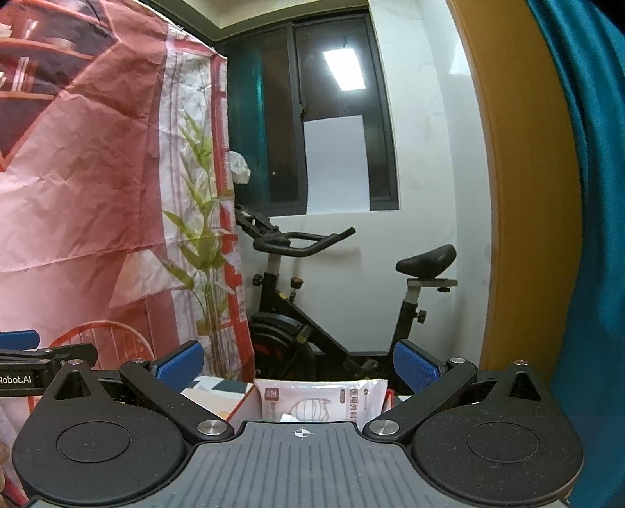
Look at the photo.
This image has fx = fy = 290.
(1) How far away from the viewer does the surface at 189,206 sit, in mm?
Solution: 830
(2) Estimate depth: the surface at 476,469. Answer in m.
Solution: 0.041
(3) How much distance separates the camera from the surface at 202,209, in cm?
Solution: 88.9
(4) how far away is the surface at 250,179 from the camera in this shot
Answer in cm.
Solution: 164.7
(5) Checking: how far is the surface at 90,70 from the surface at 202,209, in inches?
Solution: 22.4
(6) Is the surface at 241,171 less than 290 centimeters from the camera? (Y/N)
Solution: Y.
